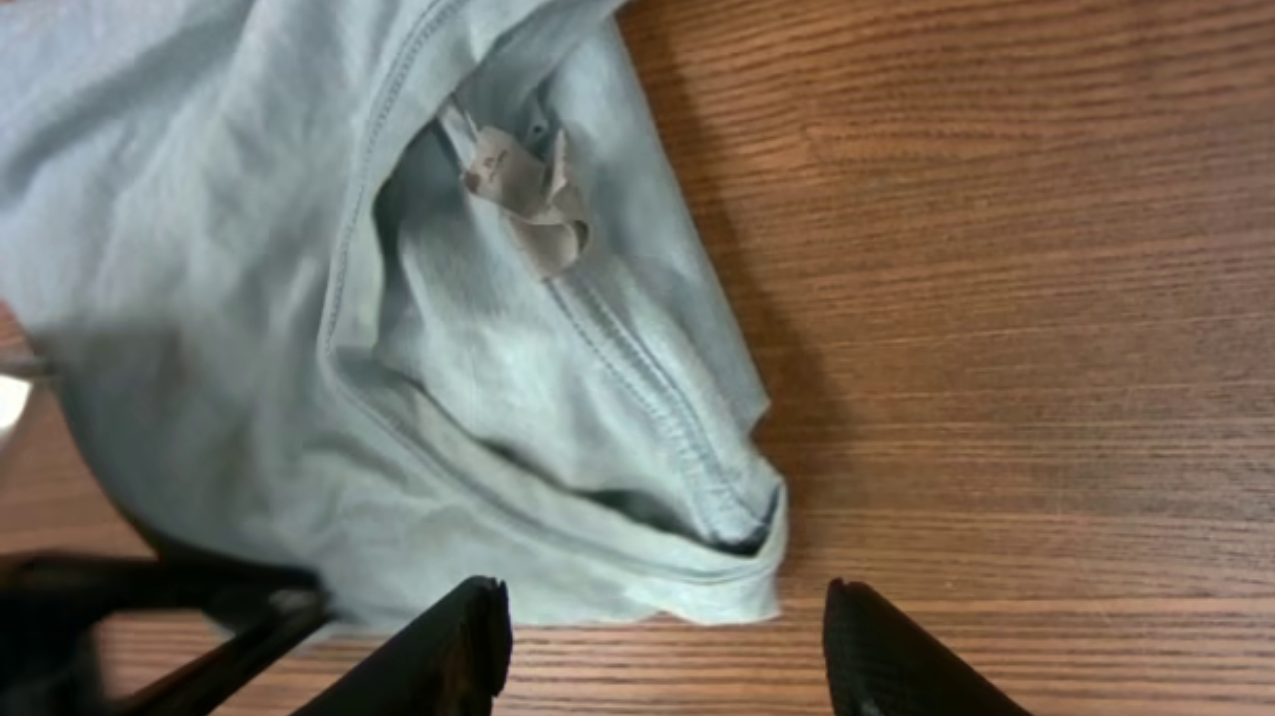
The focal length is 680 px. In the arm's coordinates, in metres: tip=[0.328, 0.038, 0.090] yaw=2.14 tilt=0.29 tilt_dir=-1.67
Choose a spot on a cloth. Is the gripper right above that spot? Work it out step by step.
Cloth: at (389, 412)
Where the gripper would land: (748, 406)
Gap right in the picture ~ -0.113 m
Gap up in the picture ~ -0.012 m
Picture right, in the arm's axes = (cos(yaw), sin(yaw)) = (cos(2.14), sin(2.14)) = (-0.539, 0.842)
Picture up, in the arm's axes = (-sin(yaw), cos(yaw)) = (-0.842, -0.539)
Move = gap right * picture right + gap up * picture up = -0.113 * (-0.539, 0.842) + (-0.012) * (-0.842, -0.539) = (0.071, -0.089) m
Goal = tip + move = (0.328, 0.038) + (0.071, -0.089) = (0.399, -0.051) m
Distance to move = sqrt(0.071**2 + (-0.089)**2) = 0.114 m
Lined up (within 0.02 m)? 0.114 >= 0.02, so no
